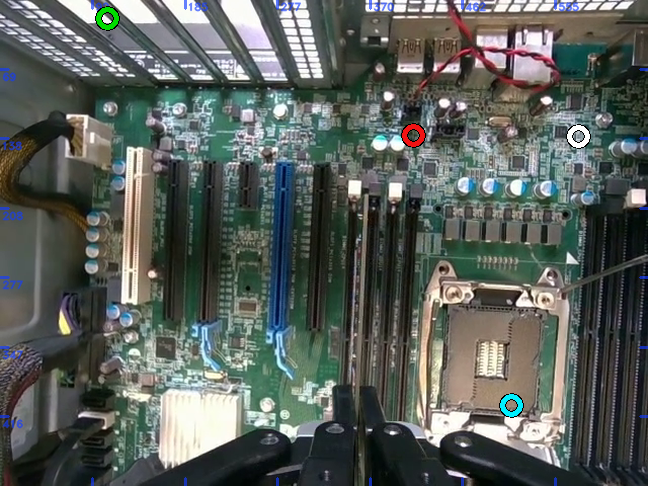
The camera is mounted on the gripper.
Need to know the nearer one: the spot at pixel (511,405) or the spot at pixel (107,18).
The spot at pixel (107,18)
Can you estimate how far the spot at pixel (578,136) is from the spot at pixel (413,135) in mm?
About 86 mm
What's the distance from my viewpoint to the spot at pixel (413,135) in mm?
About 217 mm
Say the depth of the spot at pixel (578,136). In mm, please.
About 209 mm
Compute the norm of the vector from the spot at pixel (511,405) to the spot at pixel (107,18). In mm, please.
About 266 mm
